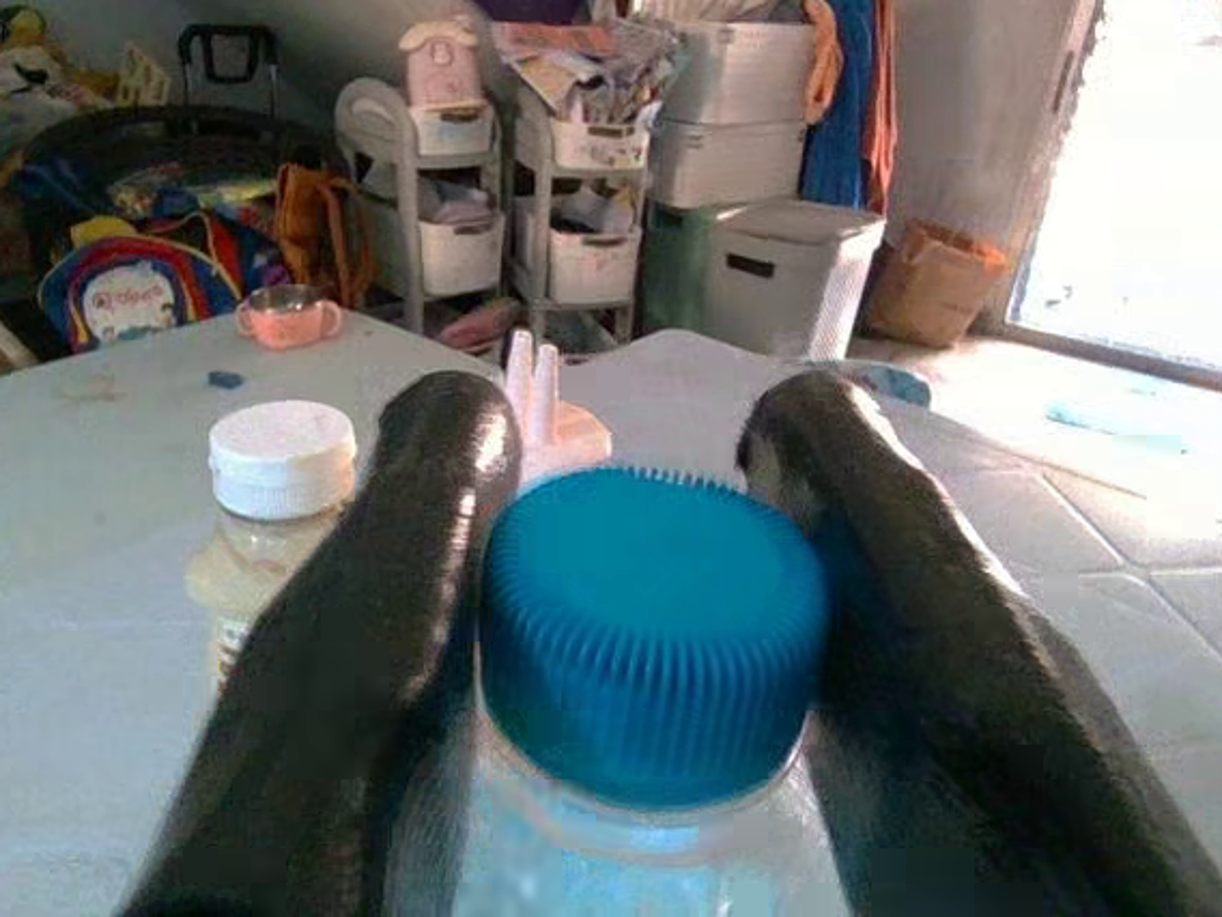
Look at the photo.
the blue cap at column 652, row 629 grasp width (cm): 3
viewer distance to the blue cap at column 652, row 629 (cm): 7
